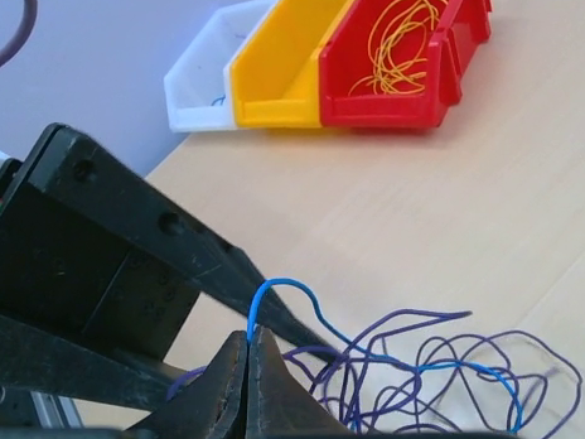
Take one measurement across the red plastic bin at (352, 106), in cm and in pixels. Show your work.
Real size ≈ 14.9 cm
Edge pixels: (323, 49), (475, 49)
Size in pixels = 475 - 323 = 152 px
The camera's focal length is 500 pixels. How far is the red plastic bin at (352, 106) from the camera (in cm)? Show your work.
Depth = focal length · real size / size in pixels = 500 · 14.9 / 152 = 49.0 cm
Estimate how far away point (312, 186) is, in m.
0.50
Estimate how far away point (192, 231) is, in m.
0.17
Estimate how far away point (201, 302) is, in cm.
48.1
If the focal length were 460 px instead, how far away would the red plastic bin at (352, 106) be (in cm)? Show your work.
Depth = focal length · real size / size in pixels = 460 · 14.9 / 152 = 45.1 cm
